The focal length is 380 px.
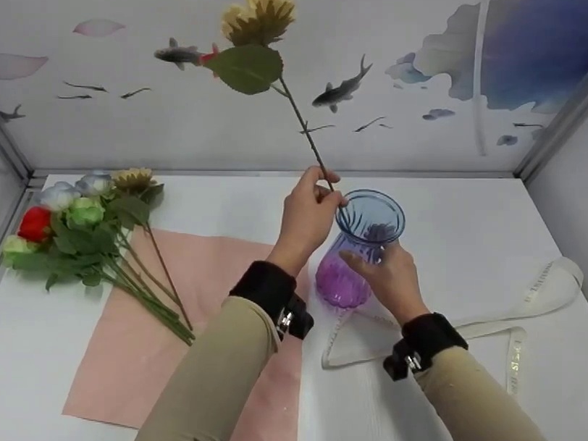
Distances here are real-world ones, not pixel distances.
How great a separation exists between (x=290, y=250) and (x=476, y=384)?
246 millimetres

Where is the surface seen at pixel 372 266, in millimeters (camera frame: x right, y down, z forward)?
(114, 68, 576)

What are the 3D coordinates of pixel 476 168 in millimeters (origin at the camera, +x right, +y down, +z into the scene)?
(441, -127, 979)

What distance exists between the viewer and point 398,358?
0.521 metres

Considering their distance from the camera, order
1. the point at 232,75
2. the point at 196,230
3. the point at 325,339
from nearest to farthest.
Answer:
the point at 232,75 < the point at 325,339 < the point at 196,230

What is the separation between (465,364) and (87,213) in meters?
0.682

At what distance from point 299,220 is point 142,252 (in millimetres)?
416

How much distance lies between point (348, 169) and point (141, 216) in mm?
520

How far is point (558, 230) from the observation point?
2.875 feet

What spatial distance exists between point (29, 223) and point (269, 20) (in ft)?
1.866

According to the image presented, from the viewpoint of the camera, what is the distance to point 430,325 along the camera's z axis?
1.631 feet

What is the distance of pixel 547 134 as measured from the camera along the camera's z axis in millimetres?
905

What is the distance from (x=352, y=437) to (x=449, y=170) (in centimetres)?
67.2

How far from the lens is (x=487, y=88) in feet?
2.665

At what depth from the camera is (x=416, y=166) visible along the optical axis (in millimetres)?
991

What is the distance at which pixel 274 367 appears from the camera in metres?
0.632

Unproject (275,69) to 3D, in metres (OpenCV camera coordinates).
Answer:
(-0.024, -0.182, 0.468)

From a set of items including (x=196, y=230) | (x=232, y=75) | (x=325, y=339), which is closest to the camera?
(x=232, y=75)

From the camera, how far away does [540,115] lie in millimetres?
869

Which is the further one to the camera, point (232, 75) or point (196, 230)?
point (196, 230)

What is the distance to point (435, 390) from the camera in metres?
0.464
